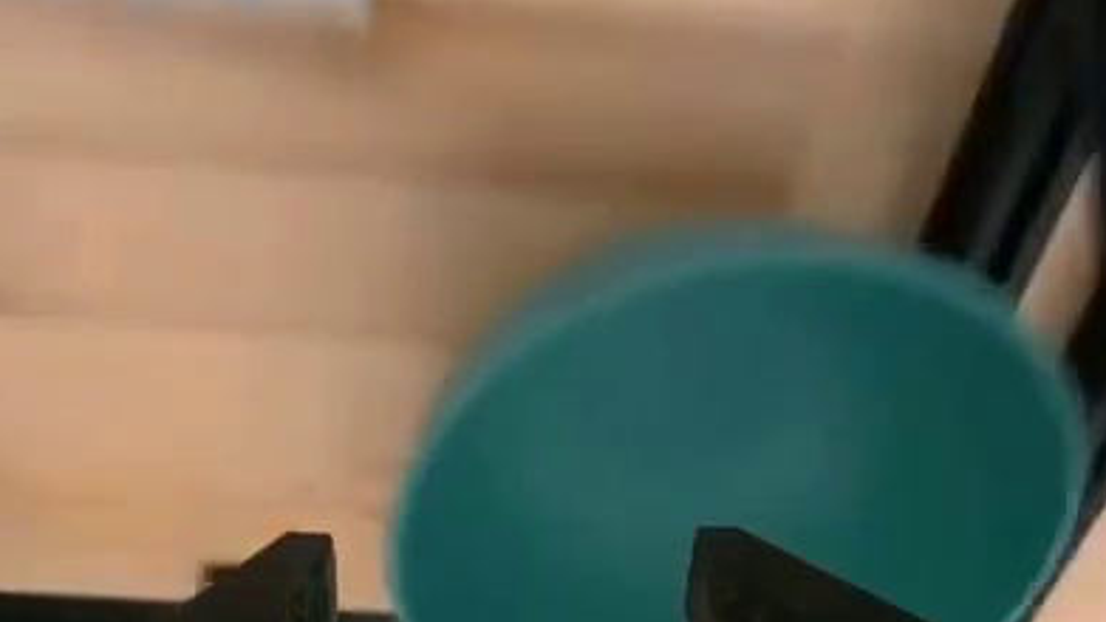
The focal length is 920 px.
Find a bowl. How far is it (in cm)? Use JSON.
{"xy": [742, 493], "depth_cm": 25.2}
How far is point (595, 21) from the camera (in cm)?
20.1
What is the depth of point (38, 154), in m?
0.213
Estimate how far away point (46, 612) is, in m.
0.295
